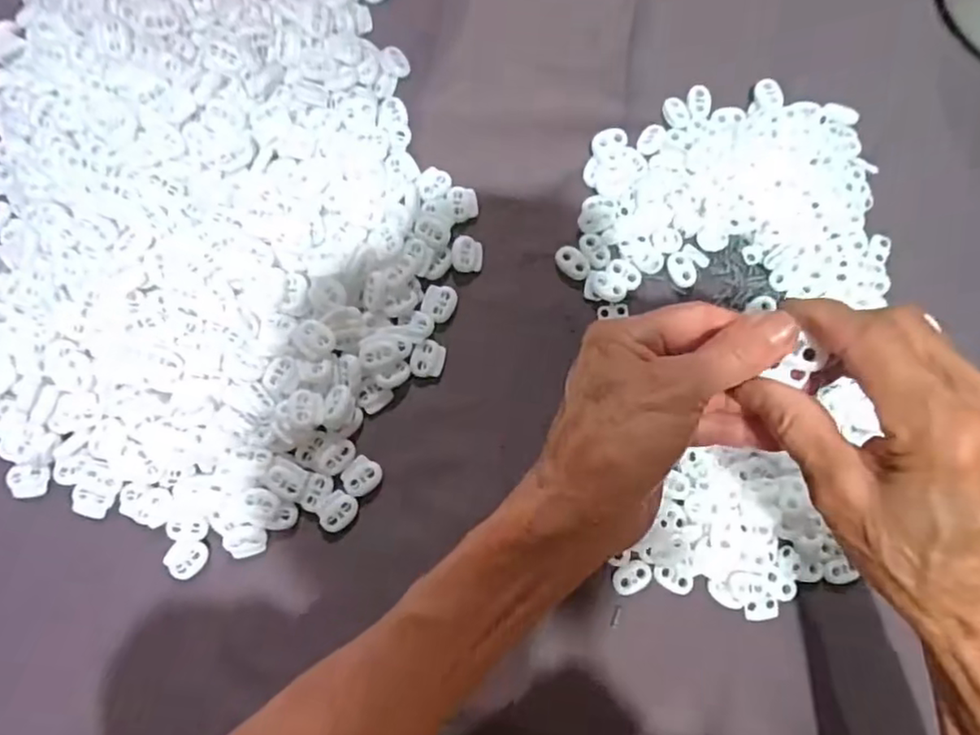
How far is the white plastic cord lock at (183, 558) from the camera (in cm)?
33.5
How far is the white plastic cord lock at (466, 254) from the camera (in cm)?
36.8
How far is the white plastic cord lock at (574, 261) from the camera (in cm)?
37.0
